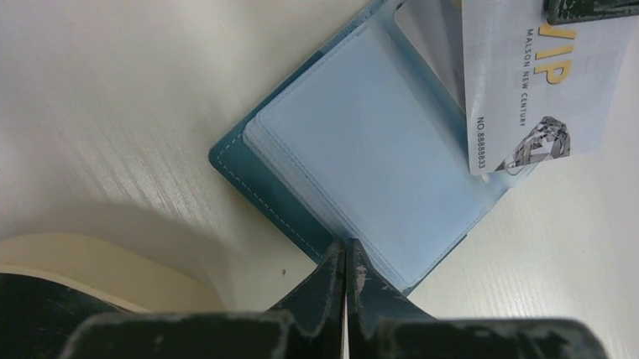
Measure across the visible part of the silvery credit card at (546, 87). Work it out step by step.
Physical span: about 5.9 cm
Opposite edges: (465, 87), (614, 87)
Span in the image = 614 - 465 = 149 px
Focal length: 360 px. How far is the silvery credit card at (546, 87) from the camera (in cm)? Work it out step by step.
Distance from the camera = focal length * physical span / span in the image = 360 * 5.9 / 149 = 14.3 cm
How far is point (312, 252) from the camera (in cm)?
14.6
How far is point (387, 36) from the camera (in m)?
0.135
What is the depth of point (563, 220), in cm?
18.9
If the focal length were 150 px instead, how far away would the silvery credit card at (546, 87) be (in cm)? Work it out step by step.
Distance from the camera = focal length * physical span / span in the image = 150 * 5.9 / 149 = 5.9 cm
